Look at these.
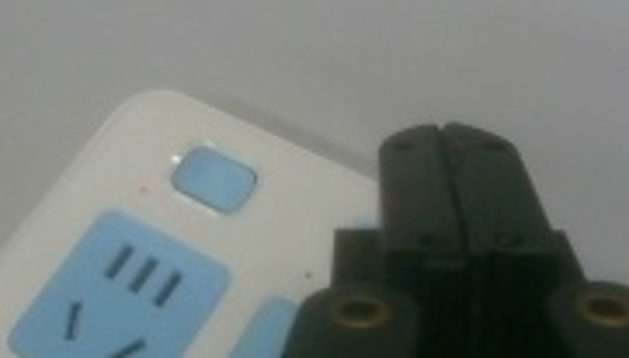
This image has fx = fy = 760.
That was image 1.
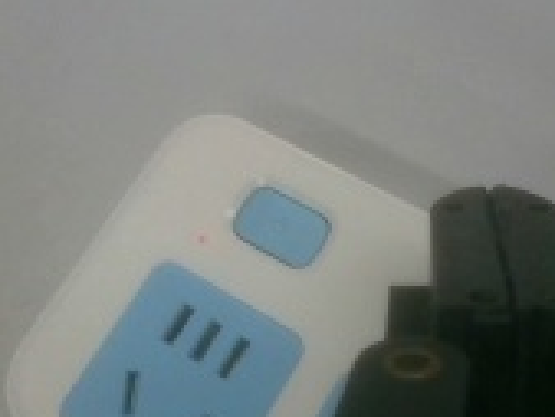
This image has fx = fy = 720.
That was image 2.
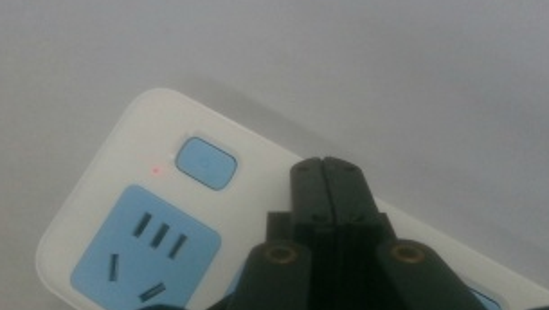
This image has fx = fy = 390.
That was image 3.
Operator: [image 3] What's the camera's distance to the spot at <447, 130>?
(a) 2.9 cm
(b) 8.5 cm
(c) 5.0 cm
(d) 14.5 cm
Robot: d
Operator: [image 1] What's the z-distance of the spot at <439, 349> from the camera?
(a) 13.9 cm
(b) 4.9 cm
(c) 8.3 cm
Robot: c
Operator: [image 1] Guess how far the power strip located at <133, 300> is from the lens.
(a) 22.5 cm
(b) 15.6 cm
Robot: b
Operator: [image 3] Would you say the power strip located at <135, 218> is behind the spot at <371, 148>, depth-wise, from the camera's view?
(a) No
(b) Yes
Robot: a
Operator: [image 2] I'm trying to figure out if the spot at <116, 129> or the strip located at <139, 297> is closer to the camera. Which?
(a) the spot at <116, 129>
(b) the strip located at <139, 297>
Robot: b
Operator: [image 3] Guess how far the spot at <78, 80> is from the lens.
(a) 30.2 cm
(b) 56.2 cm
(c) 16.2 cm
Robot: c
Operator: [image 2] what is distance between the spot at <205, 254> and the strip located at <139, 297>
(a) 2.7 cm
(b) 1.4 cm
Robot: b
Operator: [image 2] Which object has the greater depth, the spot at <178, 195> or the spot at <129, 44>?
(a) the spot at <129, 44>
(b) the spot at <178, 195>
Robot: a
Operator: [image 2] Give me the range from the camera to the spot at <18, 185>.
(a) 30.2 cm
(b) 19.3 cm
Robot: b
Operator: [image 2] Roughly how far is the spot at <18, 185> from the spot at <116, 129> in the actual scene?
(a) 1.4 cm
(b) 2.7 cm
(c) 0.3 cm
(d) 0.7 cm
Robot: b
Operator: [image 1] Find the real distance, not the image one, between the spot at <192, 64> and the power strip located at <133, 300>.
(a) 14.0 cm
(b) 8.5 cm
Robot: b
